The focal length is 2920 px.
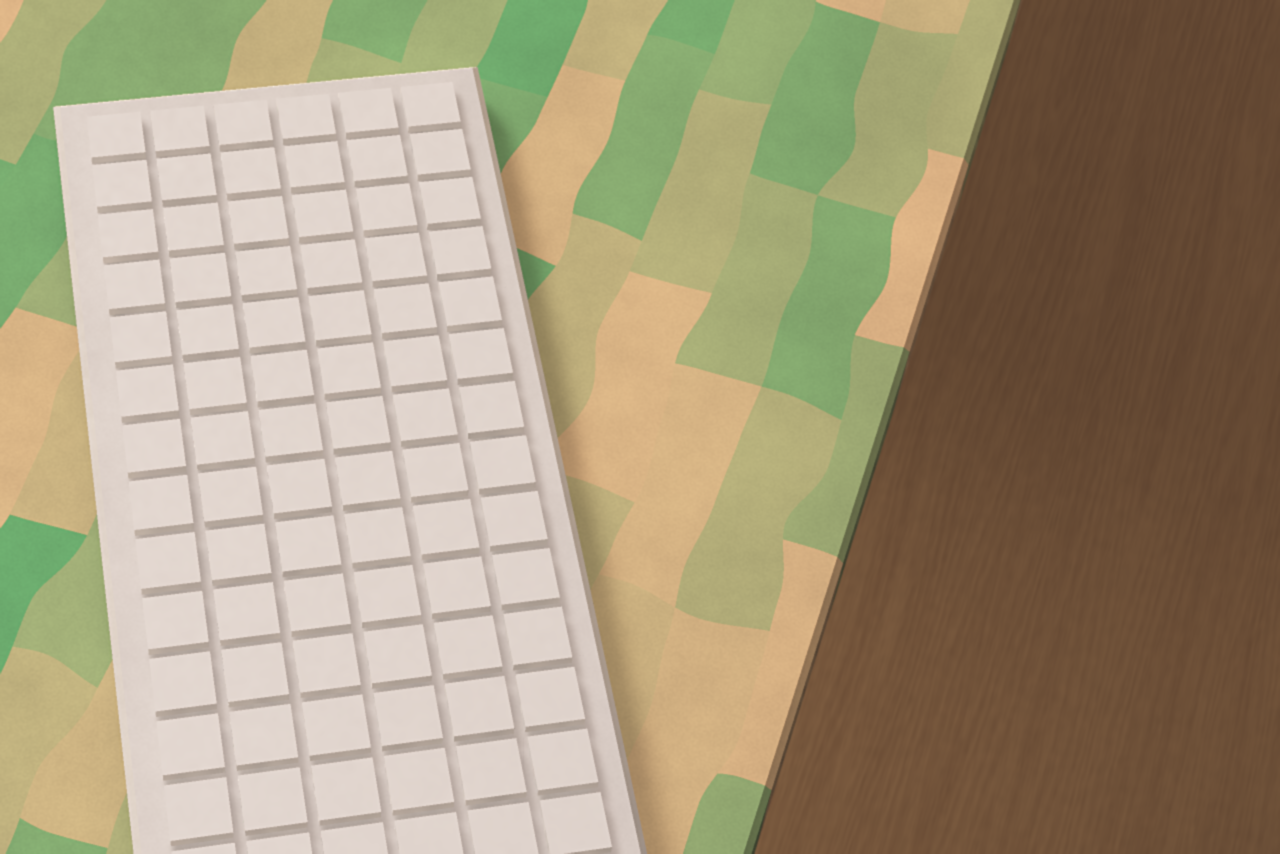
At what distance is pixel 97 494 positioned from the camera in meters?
0.806

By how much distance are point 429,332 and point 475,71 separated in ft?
0.338

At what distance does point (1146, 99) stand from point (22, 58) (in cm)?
113.1

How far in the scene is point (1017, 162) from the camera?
73.57 inches

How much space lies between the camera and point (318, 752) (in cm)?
76.1

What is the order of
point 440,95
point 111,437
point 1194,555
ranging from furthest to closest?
point 1194,555, point 440,95, point 111,437

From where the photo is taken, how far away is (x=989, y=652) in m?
1.657

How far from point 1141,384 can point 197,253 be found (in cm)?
101.7

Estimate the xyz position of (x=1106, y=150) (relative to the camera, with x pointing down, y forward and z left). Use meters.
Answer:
(-0.178, 1.880, -0.300)

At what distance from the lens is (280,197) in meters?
0.866

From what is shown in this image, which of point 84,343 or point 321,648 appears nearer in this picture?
point 321,648

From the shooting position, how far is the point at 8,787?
2.518 feet

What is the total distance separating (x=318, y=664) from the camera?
2.546 feet

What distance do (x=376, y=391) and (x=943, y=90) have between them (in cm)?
22.3

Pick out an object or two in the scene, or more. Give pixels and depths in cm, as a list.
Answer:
- keyboard (331, 481): 81.3 cm

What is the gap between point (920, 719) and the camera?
1629 millimetres

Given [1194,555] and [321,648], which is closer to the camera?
[321,648]

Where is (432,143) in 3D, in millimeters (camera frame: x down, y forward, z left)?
(-86, 882, 63)
